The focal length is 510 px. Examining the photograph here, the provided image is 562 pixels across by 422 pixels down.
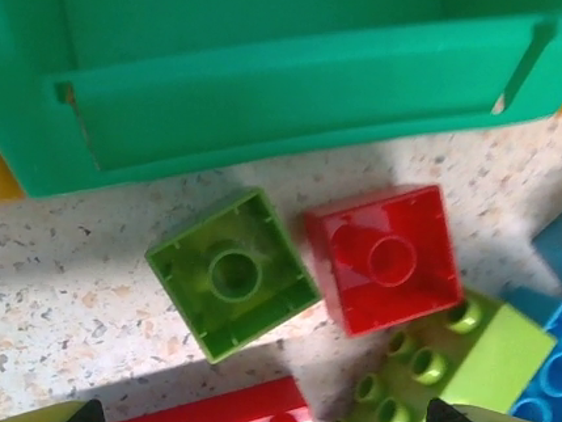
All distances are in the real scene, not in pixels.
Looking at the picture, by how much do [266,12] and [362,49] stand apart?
4.5cm

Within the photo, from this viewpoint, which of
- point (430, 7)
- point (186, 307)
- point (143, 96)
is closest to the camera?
point (143, 96)

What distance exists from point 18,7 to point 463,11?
0.343 feet

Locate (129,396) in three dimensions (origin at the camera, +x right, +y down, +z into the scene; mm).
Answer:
(-43, 53, 141)

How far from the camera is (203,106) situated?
9.8 centimetres

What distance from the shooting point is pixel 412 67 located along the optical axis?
10.6cm

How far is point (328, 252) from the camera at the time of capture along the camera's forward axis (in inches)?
4.98

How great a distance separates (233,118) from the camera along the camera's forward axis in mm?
102

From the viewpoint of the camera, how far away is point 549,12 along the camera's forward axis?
0.351 ft

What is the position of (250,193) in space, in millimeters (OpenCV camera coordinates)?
(-7, -4, 118)

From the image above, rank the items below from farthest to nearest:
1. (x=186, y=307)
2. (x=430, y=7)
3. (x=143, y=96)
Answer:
(x=430, y=7) > (x=186, y=307) > (x=143, y=96)

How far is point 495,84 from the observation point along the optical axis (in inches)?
4.46

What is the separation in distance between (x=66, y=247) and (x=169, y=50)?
5.9 centimetres

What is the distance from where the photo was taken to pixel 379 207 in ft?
0.42

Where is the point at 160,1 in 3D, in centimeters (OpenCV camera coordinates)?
(-3.1, -5.3, 13.1)

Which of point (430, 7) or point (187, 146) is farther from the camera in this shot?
point (430, 7)

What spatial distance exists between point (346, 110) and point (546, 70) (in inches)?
1.66

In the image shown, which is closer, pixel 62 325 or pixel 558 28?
pixel 558 28

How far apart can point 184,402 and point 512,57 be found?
0.12m

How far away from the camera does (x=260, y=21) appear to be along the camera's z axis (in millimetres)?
136

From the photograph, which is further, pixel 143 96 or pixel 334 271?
pixel 334 271

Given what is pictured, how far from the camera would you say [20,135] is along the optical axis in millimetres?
88
